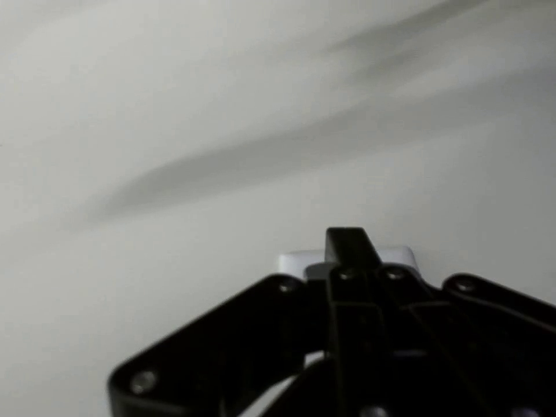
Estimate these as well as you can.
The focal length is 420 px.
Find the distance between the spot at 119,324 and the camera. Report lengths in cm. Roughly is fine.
22 centimeters
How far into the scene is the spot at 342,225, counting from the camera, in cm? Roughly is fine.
25 centimeters
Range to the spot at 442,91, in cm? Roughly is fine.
35 centimeters
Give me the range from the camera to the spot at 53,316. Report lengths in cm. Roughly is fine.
23 centimeters
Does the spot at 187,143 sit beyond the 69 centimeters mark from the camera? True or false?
False
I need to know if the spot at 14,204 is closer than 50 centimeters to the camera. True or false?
True
